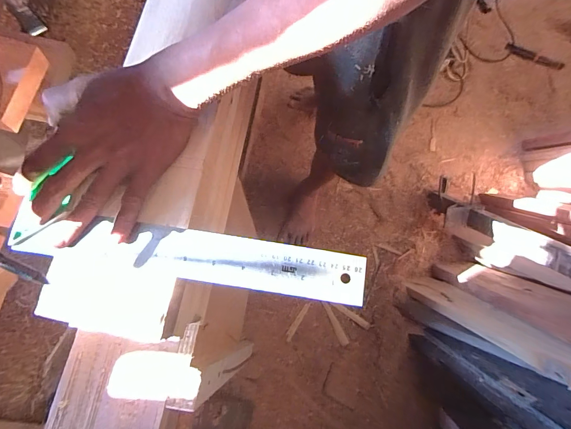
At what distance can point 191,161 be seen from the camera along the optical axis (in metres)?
0.316

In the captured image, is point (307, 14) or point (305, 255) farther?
point (305, 255)

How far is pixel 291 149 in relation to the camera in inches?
48.10

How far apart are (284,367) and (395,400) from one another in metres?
0.305

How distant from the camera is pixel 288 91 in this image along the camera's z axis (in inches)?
50.97

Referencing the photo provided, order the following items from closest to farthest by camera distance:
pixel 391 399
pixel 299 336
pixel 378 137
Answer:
pixel 378 137, pixel 391 399, pixel 299 336

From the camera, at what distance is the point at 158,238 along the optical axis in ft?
0.970

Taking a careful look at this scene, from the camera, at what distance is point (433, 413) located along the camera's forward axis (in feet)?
2.868

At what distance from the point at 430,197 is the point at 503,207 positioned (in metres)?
0.213

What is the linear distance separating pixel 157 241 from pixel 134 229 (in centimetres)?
2.2

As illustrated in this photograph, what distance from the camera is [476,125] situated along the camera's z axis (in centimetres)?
130.4

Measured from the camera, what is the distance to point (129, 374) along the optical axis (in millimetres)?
388

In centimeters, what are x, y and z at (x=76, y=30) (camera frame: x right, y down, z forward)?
(-52.1, -46.0, 84.7)

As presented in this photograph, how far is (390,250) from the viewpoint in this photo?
110.7 centimetres

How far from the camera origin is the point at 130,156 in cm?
28.6

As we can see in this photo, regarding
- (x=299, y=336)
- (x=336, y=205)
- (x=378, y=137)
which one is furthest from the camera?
(x=336, y=205)

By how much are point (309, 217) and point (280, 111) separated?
0.420 m

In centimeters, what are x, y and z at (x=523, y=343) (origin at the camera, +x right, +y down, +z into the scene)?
(42.8, 23.2, 61.0)

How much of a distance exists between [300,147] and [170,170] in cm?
93.7

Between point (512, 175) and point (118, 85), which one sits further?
point (512, 175)

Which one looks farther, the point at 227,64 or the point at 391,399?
the point at 391,399

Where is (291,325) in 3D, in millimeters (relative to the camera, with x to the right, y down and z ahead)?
(20, 334, 1022)

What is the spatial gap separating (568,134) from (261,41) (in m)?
1.536
